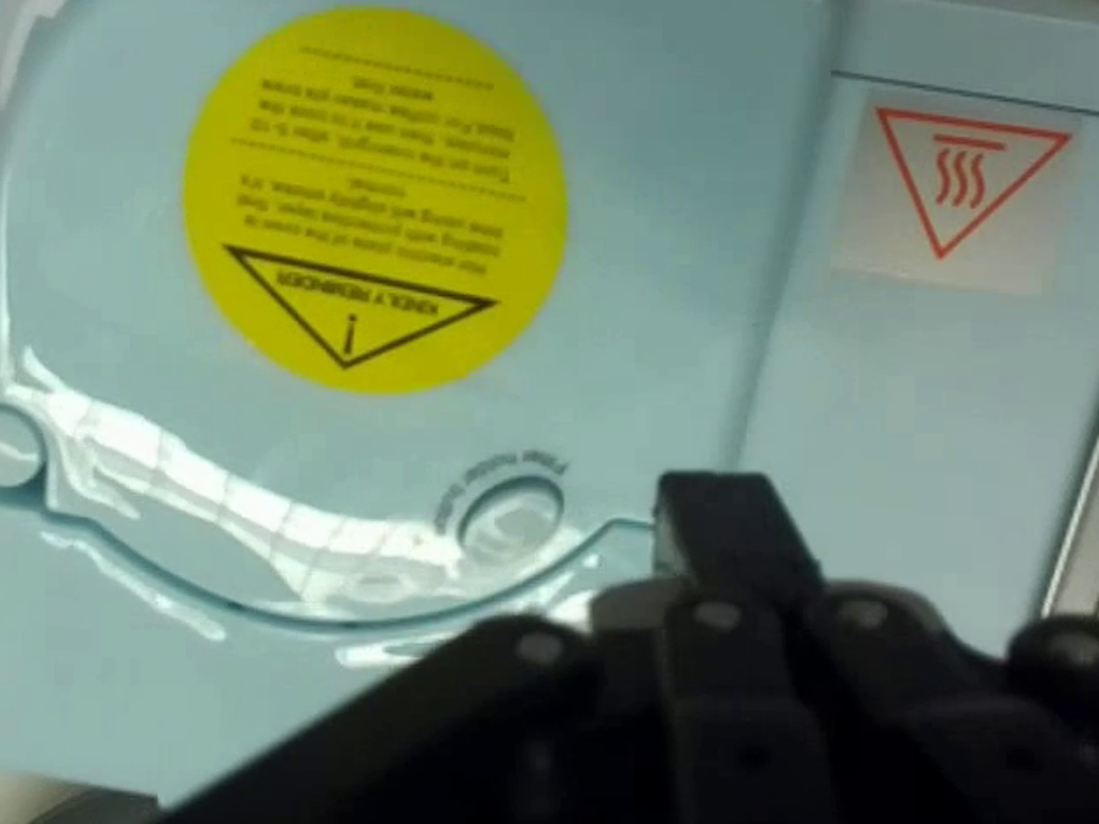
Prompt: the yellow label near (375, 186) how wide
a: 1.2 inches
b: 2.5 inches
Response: b

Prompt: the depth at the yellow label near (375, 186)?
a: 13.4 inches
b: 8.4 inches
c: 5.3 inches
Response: b

